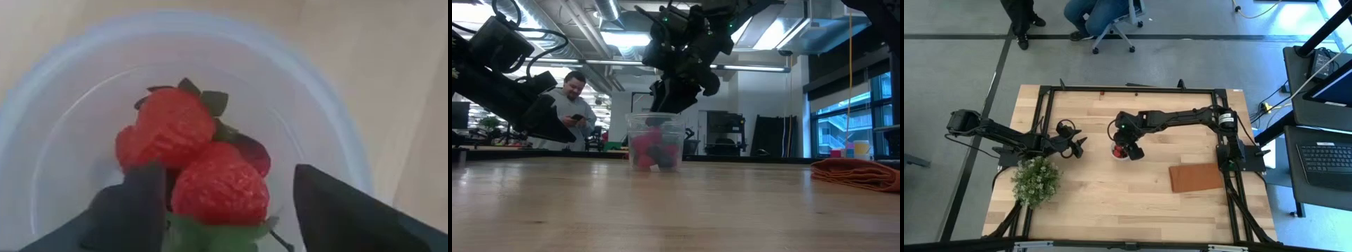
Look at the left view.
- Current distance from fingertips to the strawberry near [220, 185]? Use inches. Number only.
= 0.1
